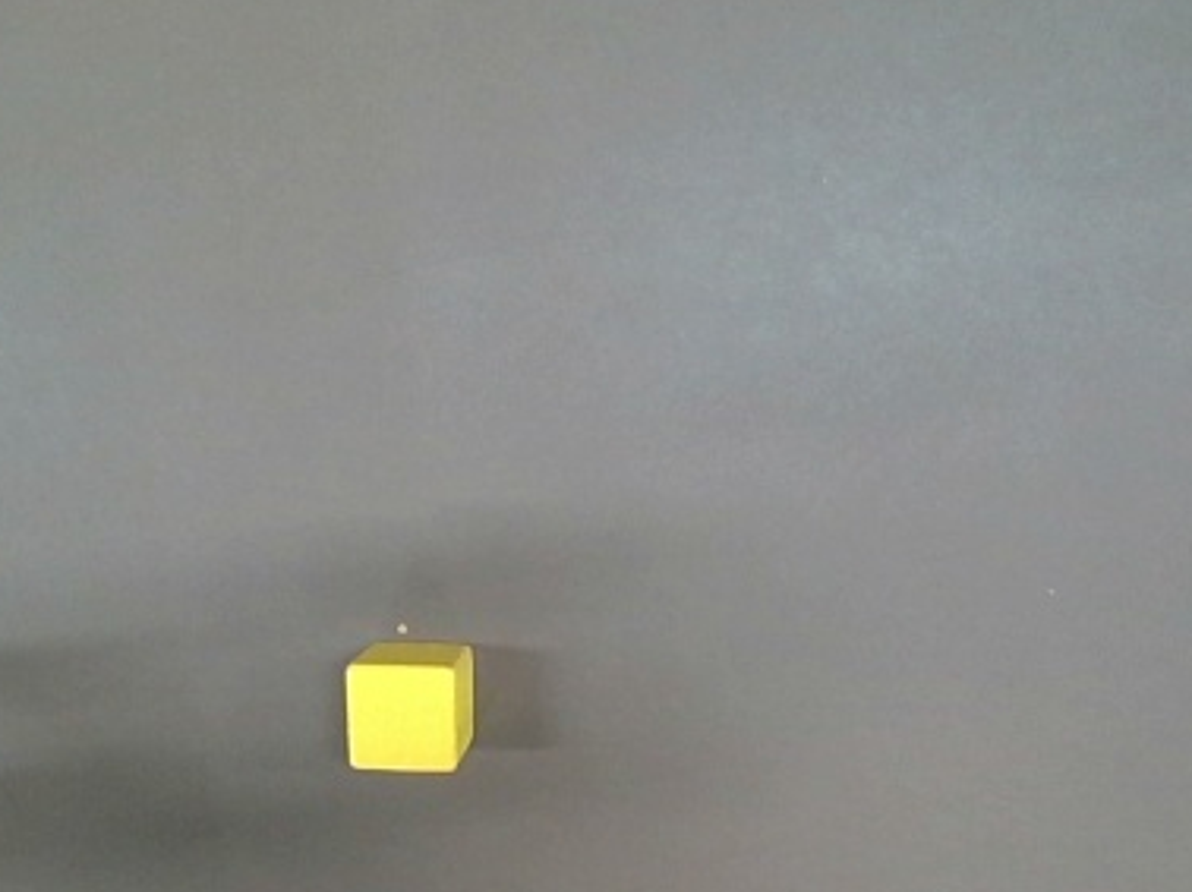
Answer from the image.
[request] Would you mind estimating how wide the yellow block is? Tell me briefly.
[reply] Approximately 5.4 cm.
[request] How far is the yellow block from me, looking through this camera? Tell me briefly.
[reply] That's 54.0 cm.
